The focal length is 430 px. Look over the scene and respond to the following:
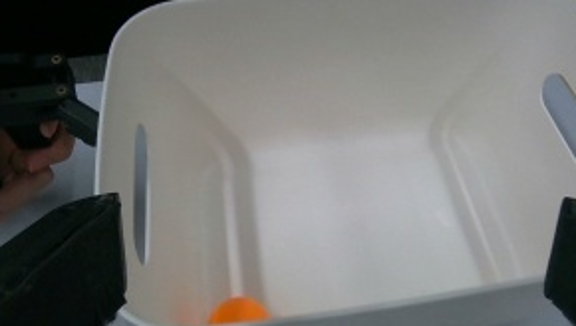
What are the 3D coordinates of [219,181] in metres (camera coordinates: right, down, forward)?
(-0.055, 0.015, 0.344)

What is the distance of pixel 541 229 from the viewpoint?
29.2 cm

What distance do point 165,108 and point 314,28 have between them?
10.7cm

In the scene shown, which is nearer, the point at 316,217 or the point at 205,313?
the point at 205,313

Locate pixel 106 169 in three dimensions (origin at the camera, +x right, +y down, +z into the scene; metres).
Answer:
(-0.080, 0.003, 0.191)

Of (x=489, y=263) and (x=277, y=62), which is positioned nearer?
(x=277, y=62)

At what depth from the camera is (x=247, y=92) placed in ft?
1.01

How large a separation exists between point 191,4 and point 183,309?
7.01 inches

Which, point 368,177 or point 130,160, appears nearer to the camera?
point 130,160

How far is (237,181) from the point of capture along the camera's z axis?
348mm

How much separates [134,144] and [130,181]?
2.5cm

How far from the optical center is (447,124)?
36.3cm

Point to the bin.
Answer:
[388, 86]

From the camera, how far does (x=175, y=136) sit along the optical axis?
293mm

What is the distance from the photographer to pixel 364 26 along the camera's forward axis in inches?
11.02

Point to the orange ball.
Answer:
(237, 313)

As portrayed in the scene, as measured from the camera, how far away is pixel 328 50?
0.29m

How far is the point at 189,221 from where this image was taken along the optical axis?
1.016ft

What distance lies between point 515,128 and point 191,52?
0.762 feet
